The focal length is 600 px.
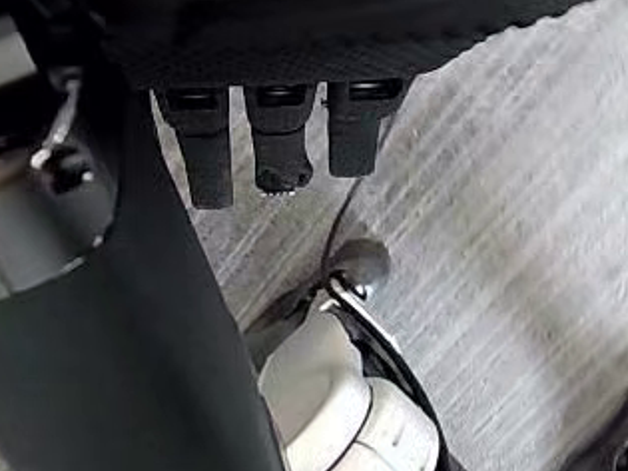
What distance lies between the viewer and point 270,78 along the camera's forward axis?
0.265 ft

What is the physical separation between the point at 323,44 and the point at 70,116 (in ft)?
0.100

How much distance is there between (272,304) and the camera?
63.7 centimetres

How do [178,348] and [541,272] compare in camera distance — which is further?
[541,272]

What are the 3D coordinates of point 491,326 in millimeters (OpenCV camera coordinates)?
(176, 93, 649)

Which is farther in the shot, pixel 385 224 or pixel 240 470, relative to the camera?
pixel 385 224

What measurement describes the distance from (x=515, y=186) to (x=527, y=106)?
75mm

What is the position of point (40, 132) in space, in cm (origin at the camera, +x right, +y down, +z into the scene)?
(-2.7, -1.0, 5.7)

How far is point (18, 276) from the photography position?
0.196 ft

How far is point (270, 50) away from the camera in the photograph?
0.072 m

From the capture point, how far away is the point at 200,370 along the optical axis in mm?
81

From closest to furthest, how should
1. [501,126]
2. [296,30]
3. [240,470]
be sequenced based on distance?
[296,30]
[240,470]
[501,126]

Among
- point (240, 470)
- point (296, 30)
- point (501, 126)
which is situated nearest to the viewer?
point (296, 30)

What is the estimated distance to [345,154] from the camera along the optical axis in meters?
0.144

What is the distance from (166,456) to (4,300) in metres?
0.033

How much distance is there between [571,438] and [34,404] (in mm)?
694

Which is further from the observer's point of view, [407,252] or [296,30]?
[407,252]

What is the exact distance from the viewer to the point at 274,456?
4.09 inches

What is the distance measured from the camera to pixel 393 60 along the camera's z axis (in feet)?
0.260

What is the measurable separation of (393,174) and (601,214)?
0.197 m

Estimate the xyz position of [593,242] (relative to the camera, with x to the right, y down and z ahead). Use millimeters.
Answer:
(264, 8, 636)

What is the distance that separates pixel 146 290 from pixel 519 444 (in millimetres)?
676

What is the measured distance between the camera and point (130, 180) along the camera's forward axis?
68 mm
